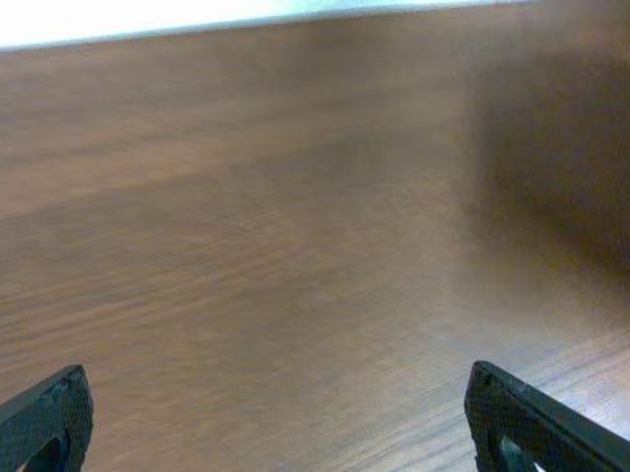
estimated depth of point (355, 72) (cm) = 42.7
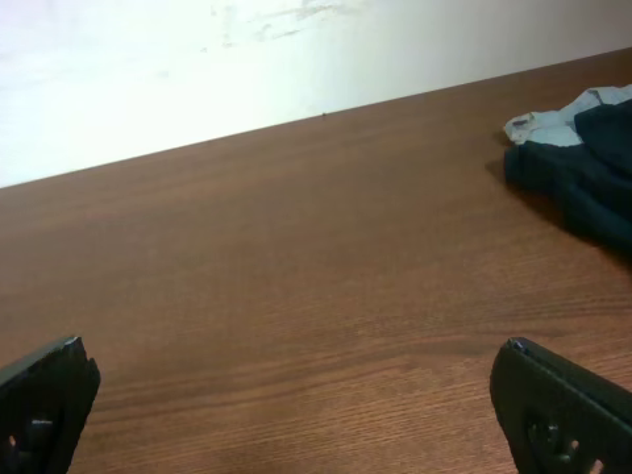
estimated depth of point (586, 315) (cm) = 28.2
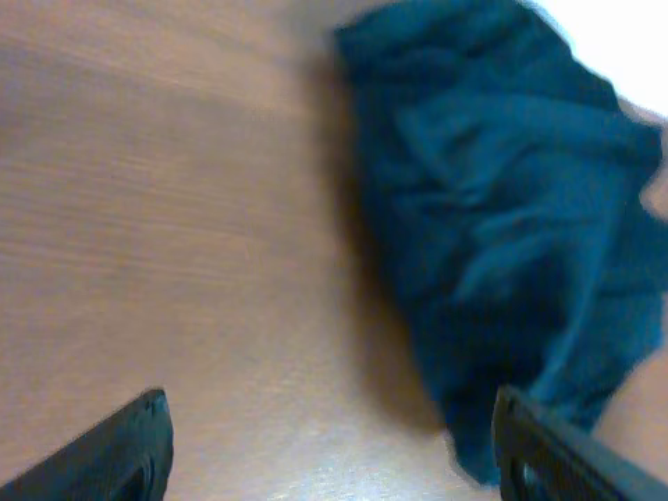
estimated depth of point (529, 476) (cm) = 8.1
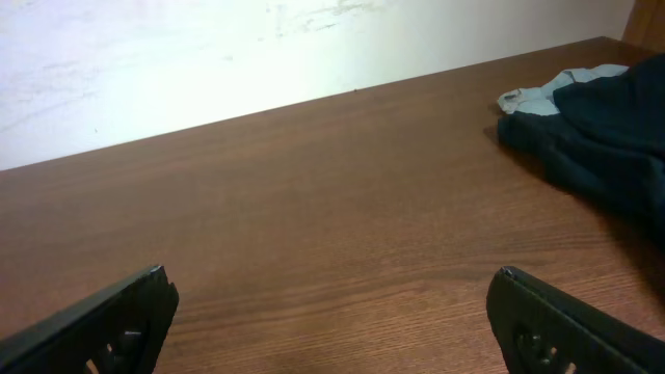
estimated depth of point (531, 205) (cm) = 31.4
